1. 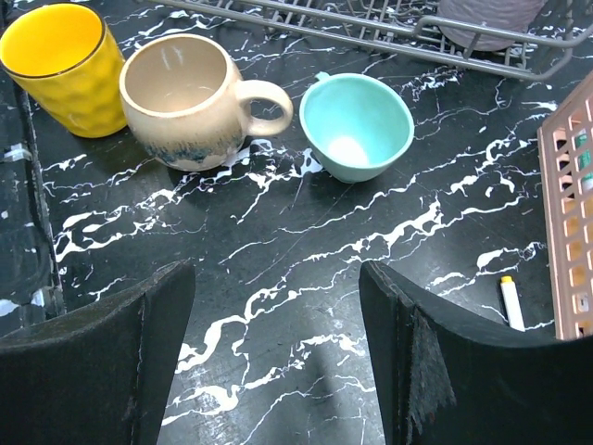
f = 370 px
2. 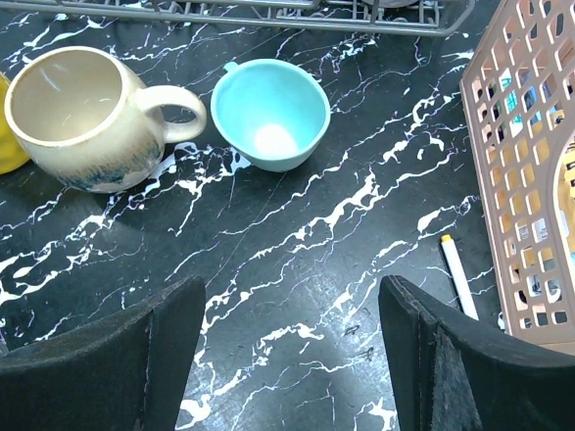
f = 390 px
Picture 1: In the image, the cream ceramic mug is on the left.
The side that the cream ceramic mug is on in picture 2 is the left.
